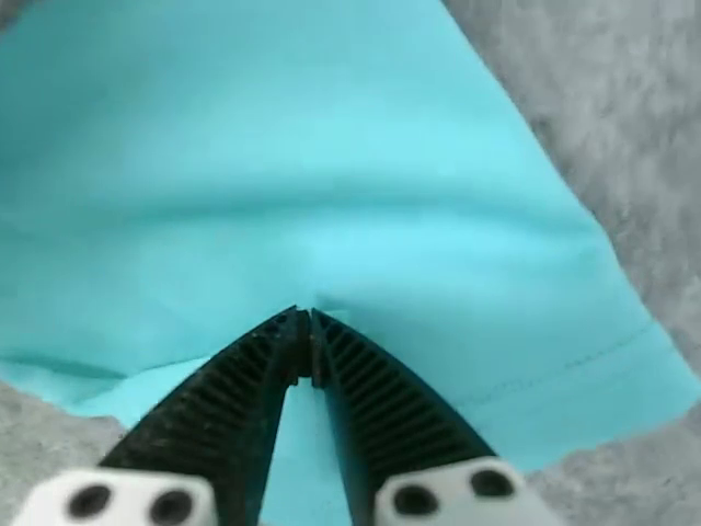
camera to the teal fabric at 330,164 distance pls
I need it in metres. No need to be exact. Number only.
0.13

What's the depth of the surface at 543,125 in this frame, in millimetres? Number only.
132

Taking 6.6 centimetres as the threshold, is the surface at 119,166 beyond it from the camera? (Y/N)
Y

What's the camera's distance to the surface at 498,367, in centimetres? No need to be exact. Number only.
15

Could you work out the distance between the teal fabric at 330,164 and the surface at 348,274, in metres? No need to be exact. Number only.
0.03

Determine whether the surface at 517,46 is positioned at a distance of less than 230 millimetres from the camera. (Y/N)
Y

